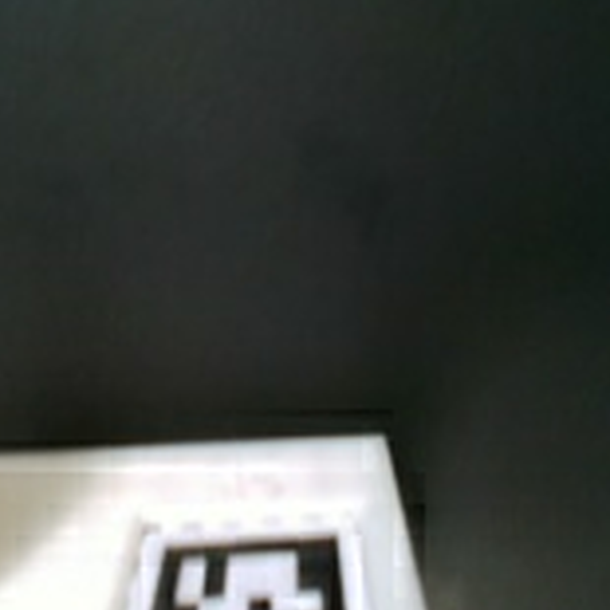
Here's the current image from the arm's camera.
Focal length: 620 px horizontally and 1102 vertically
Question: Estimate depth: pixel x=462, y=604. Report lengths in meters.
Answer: About 0.104 m.

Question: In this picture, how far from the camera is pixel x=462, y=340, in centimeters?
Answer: 9.8 cm or so.

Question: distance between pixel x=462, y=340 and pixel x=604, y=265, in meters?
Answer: Roughly 0.023 m in a straight line.

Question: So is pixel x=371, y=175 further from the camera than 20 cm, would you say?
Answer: no

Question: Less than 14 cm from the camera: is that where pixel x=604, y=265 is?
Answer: yes

